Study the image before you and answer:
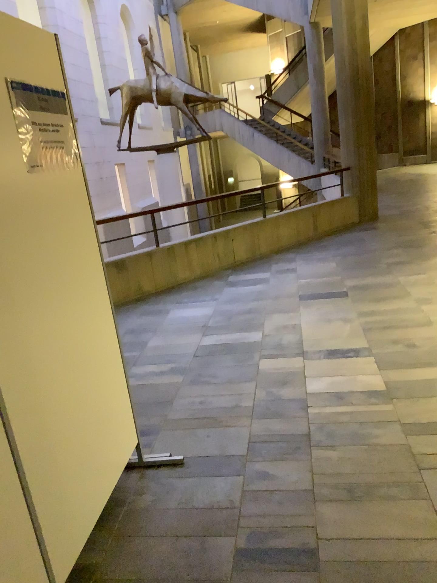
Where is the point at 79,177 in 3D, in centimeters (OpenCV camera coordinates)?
(-56, -43, 196)

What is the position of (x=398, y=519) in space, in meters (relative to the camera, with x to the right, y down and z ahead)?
(0.68, 0.88, 1.82)

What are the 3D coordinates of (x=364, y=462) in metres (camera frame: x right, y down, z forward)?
(0.65, 0.79, 2.16)

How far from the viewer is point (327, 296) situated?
4469 millimetres

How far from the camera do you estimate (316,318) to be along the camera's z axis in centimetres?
395

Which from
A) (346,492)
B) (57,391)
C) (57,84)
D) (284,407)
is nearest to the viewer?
(57,391)

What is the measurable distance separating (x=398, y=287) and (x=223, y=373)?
82.3 inches

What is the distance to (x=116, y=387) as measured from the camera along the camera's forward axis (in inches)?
85.1

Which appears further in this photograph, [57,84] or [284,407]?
[284,407]

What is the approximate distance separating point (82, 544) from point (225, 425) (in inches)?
39.9

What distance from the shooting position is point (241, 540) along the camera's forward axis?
1841mm

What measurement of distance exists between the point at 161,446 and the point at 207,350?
1.24m

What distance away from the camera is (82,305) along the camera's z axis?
191 centimetres

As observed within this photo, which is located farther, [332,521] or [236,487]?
[236,487]

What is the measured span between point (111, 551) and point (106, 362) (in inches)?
28.6

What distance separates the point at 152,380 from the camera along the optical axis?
3301 millimetres

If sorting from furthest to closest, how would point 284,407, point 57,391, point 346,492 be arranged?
1. point 284,407
2. point 346,492
3. point 57,391

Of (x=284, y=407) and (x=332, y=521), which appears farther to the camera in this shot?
(x=284, y=407)

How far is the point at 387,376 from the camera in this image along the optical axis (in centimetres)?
290

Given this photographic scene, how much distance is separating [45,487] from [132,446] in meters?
0.78

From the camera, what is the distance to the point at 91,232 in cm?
207

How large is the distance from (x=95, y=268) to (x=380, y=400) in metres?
1.67

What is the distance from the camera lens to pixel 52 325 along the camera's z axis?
165 centimetres
